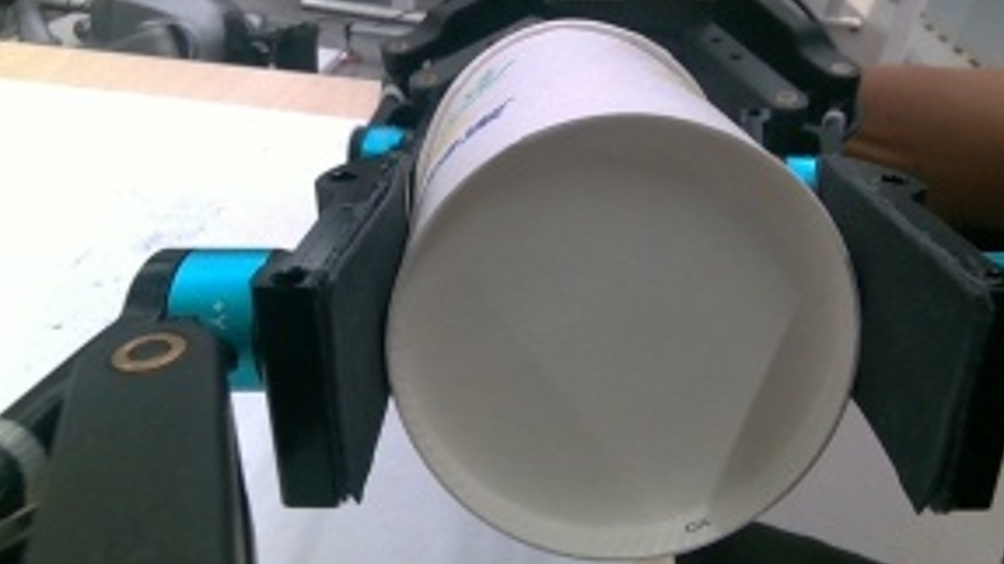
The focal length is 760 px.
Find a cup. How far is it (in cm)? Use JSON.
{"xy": [624, 310], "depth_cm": 8.8}
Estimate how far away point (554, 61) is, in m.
0.120
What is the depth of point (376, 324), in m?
0.090
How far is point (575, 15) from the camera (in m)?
0.216
